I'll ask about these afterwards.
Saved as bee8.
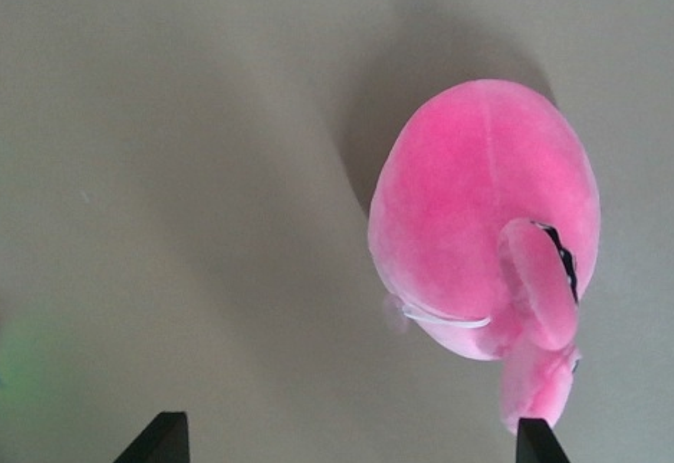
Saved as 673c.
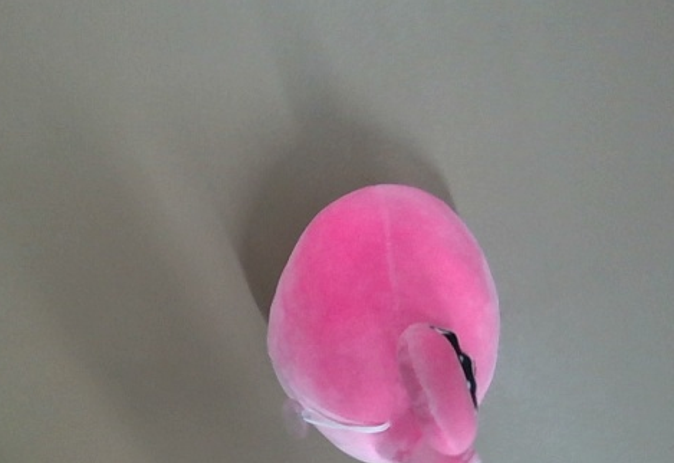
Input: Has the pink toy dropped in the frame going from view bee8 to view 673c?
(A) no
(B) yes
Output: B
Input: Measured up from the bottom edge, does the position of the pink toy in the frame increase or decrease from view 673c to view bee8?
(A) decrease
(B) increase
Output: B
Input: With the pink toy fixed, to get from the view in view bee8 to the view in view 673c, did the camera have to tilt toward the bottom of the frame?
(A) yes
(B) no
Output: B
